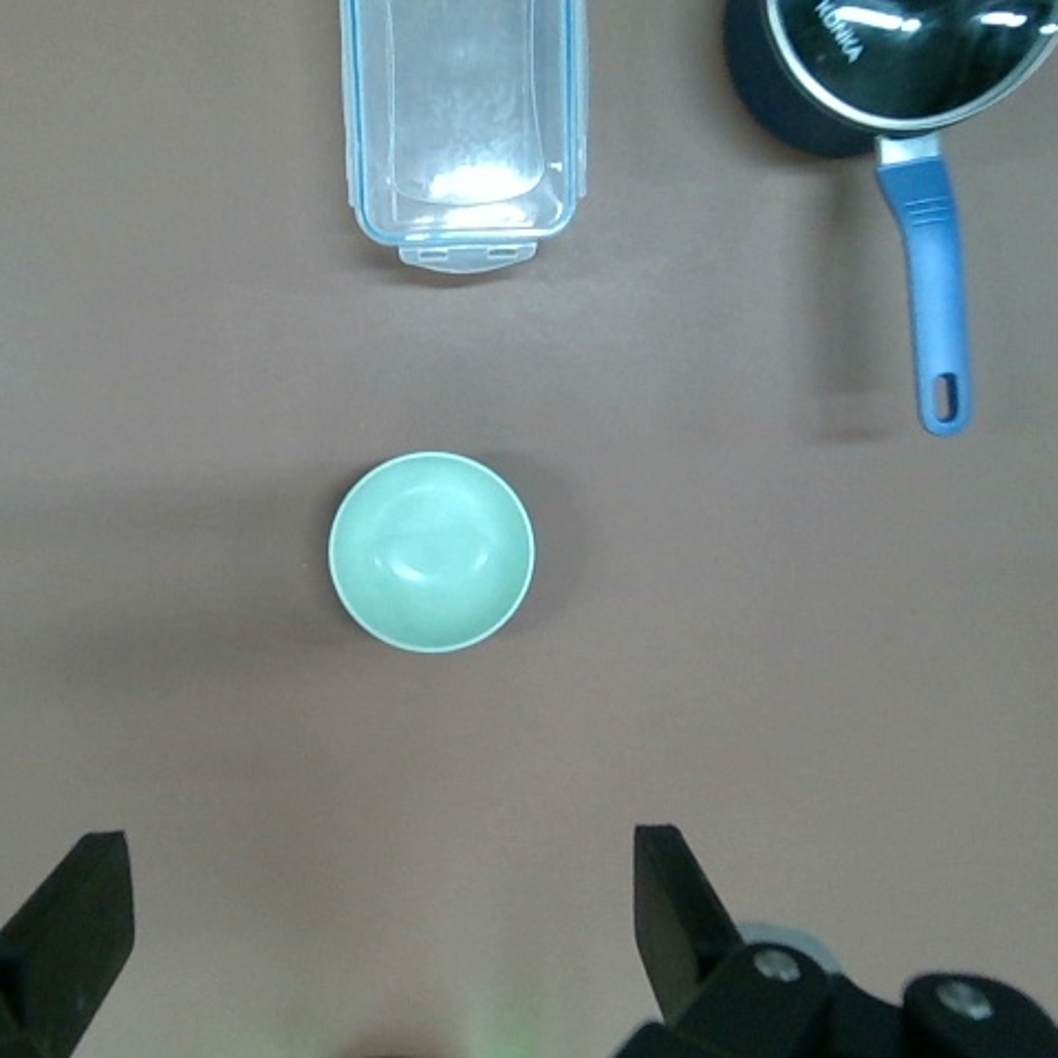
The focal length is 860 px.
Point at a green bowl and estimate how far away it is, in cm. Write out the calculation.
Position in the image: (430, 552)
Opposite edges: (329, 552), (534, 552)
Size in pixels = 534 − 329 = 205 px
Actual size ≈ 13.9 cm
Distance = focal length × actual size / size in pixels = 860 × 13.9 / 205 = 58.3 cm
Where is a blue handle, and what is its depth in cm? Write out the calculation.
Position in the image: (915, 186)
Opposite edges: (911, 161), (958, 430)
Size in pixels = √((958 − 911)² + (430 − 161)²) = 273 px
Actual size ≈ 15.8 cm
Distance = focal length × actual size / size in pixels = 860 × 15.8 / 273 = 49.8 cm
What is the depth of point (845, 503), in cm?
59.5
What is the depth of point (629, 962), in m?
0.667
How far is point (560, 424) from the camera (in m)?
0.588
